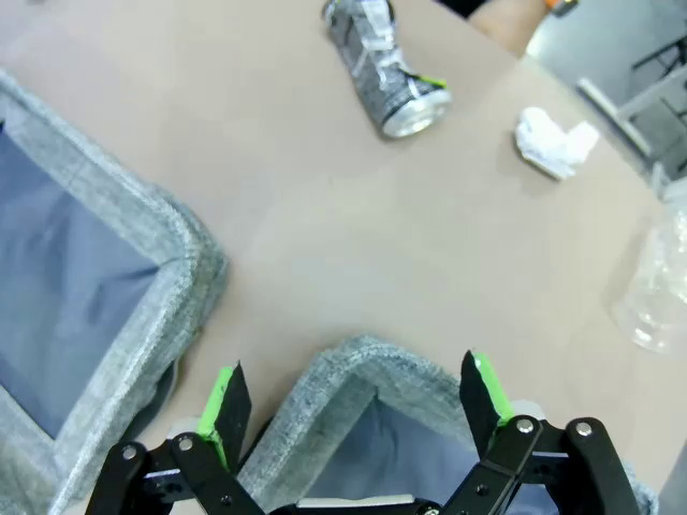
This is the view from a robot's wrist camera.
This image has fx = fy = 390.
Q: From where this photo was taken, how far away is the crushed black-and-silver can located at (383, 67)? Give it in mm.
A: 233 millimetres
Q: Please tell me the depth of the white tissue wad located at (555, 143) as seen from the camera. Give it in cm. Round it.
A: 26 centimetres
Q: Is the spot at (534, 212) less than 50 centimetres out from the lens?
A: yes
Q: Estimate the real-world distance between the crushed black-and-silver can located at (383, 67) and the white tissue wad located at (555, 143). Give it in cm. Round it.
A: 14 centimetres
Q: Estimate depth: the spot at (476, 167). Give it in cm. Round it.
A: 27 centimetres
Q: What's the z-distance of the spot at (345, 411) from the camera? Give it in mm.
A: 229 millimetres
